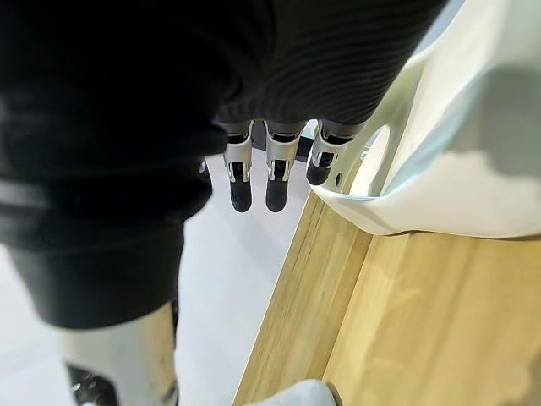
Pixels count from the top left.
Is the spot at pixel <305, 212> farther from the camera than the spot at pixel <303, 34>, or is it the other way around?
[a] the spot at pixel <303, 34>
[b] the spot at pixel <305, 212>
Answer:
[b] the spot at pixel <305, 212>
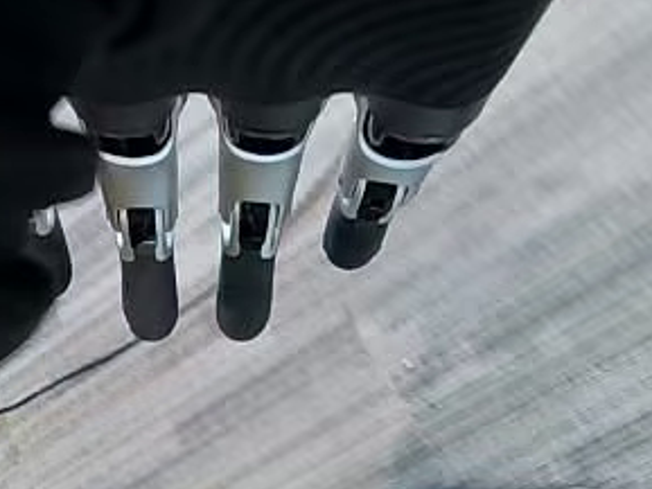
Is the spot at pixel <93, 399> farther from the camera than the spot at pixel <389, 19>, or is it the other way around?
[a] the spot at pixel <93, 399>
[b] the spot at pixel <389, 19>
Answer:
[a] the spot at pixel <93, 399>
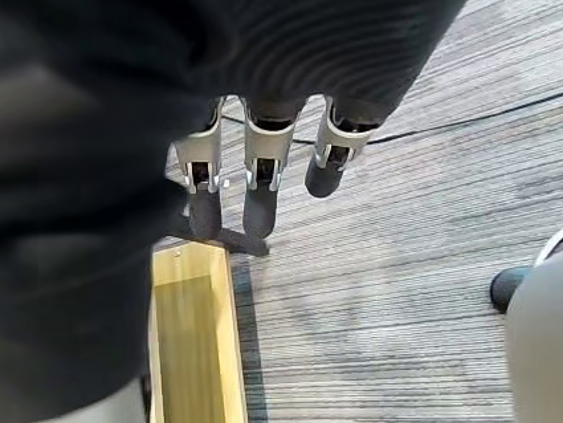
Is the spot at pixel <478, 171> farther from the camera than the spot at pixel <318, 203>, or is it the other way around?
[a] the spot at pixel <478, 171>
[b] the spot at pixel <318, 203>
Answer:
[b] the spot at pixel <318, 203>
